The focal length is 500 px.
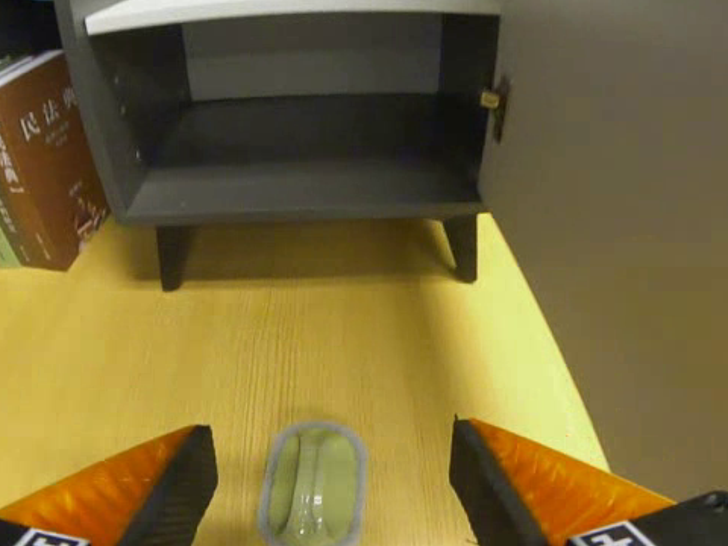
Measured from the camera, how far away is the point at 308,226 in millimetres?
640

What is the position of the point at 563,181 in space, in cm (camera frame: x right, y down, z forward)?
(13.2, -6.6, 30.4)

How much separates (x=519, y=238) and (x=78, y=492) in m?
0.361

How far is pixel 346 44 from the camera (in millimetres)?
635

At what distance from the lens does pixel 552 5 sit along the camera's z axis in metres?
0.262

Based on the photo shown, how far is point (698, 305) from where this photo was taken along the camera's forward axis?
0.186m

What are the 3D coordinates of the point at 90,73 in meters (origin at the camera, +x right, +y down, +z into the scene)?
(-0.232, -0.190, 0.343)

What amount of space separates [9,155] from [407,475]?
539 millimetres

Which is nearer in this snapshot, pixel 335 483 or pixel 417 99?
pixel 335 483

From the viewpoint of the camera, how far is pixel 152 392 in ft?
1.438

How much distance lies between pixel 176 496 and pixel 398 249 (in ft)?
1.671

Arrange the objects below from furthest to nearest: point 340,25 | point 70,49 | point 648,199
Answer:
1. point 340,25
2. point 70,49
3. point 648,199

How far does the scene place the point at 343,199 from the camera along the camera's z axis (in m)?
0.462

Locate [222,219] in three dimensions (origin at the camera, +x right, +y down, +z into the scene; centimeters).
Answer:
(-13.4, -5.7, 45.4)

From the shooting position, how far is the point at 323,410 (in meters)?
0.427

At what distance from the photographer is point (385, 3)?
32.2 cm

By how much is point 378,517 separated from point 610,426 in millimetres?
192

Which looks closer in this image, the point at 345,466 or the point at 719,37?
the point at 719,37

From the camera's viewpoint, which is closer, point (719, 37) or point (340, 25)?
point (719, 37)

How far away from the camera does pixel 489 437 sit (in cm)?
13.4

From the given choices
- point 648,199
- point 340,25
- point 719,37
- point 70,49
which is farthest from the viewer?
point 340,25

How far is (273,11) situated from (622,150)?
0.279 meters

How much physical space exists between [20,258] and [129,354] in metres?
0.261
